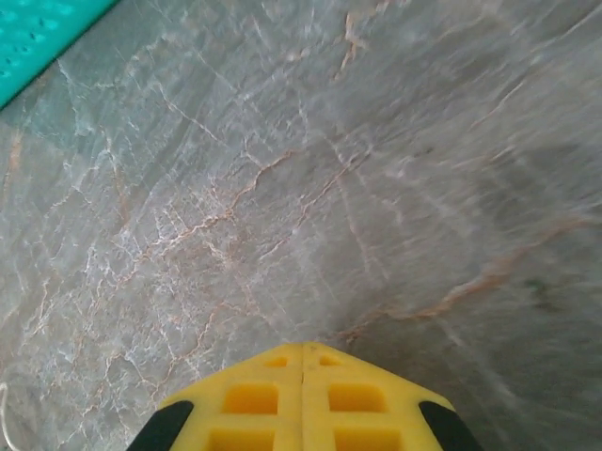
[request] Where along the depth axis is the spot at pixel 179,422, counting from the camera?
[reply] 5.7 centimetres
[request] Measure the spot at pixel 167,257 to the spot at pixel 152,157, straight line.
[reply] 3.7 centimetres
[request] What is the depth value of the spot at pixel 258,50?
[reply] 10.8 centimetres
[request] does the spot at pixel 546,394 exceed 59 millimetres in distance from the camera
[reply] yes
